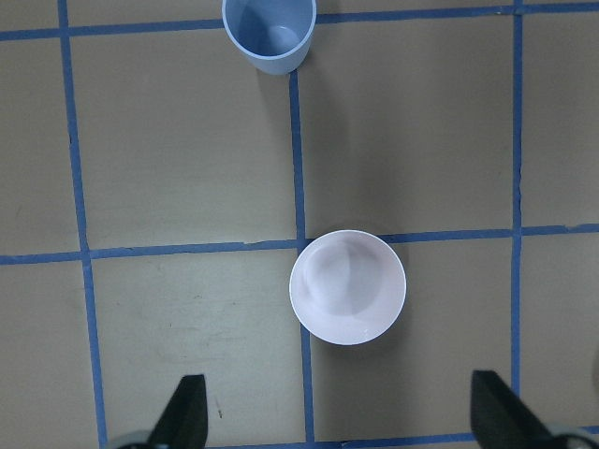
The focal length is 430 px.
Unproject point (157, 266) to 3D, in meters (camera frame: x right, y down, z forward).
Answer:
(-0.162, 0.047, 0.481)

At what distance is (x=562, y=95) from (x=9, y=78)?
1.949 ft

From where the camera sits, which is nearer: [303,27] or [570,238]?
[303,27]

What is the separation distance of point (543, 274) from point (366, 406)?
0.820 feet

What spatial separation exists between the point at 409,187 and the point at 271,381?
268 mm

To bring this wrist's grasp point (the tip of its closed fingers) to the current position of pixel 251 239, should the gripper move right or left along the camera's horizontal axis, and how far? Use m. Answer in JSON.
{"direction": "left", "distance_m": 0.070}

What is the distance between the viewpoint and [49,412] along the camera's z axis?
0.496 m

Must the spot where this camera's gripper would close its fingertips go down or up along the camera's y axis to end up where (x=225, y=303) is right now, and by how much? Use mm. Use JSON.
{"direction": "down", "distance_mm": 31}

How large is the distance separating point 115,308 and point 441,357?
1.221 ft

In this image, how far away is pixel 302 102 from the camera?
18.31 inches

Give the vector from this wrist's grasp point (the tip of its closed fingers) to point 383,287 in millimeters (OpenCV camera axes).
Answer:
(76, 12, 314)

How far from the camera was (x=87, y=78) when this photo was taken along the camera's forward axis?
1.511 ft

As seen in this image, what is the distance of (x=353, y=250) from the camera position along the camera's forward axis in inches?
18.83

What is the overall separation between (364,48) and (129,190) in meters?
0.296

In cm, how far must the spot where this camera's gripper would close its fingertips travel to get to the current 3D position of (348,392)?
36.5

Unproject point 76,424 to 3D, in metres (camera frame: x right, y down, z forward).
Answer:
(-0.262, 0.232, 0.498)

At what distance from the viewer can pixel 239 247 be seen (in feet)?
1.572

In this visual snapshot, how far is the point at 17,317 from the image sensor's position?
0.485 metres

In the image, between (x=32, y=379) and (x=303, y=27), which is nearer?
(x=303, y=27)

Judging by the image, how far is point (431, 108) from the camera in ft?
1.531

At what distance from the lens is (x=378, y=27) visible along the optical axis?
45.8 cm

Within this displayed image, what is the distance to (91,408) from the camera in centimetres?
49.6

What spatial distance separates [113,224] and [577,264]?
517 millimetres

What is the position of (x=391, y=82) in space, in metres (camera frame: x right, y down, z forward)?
(0.094, -0.151, 0.464)
